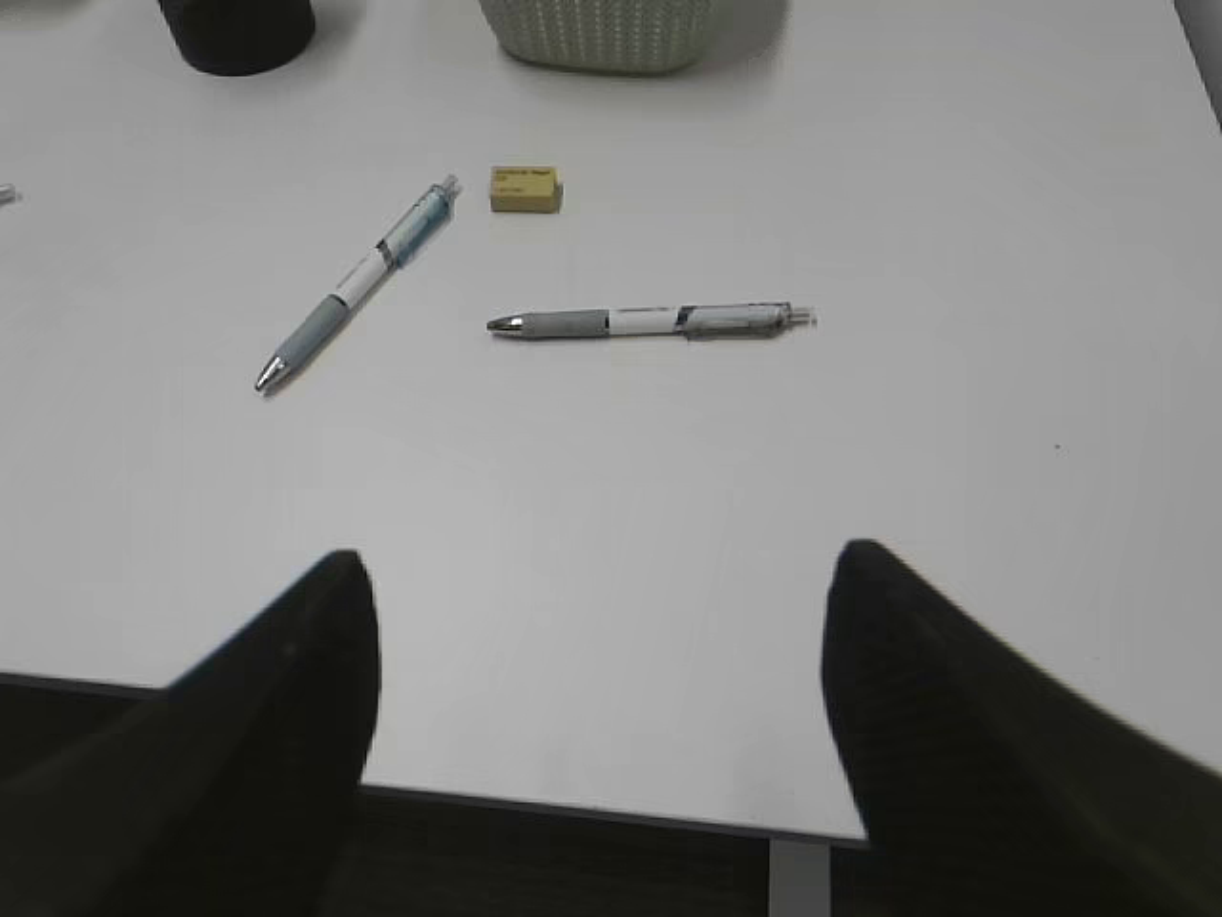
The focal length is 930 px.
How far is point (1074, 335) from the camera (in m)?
0.42
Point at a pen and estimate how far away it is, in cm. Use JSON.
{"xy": [422, 220], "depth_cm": 45.0}
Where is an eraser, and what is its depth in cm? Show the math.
Pixel: (524, 190)
Edge pixels: (491, 190), (562, 190)
Apparent span = 562 - 491 = 71 px
Real span ≈ 3.4 cm
Depth = focal length × real span / apparent span = 930 × 3.4 / 71 = 44.5 cm
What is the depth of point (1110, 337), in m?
0.41
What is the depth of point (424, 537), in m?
0.37
